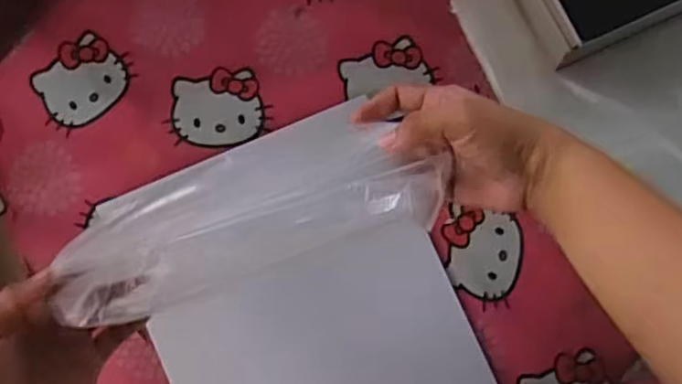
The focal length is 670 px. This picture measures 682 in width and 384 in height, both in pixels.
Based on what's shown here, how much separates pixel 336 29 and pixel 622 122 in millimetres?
257

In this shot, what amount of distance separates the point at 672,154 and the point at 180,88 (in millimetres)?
418

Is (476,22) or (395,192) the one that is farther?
(476,22)

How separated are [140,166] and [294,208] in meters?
0.212

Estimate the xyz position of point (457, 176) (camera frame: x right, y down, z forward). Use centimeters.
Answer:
(8.1, -1.1, 46.4)

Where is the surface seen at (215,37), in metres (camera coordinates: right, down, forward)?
(-0.113, -0.139, 0.599)

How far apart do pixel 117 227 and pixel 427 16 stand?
0.334m

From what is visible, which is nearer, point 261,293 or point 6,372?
point 6,372

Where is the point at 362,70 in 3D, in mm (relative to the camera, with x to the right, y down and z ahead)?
(19, -107, 591)

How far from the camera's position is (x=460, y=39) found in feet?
1.944

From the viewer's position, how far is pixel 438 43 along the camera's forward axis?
0.595m

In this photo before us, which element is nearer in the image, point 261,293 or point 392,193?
point 392,193

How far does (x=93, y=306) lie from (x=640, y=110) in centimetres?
44.7

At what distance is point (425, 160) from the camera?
1.417ft

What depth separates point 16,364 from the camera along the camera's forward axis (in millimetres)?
414

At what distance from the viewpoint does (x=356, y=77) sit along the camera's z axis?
1.932 feet

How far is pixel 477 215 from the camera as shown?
0.579 metres

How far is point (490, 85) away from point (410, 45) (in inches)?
3.14

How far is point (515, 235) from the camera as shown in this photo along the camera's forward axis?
0.577 meters

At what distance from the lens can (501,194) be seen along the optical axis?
0.441 meters

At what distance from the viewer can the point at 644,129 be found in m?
0.549
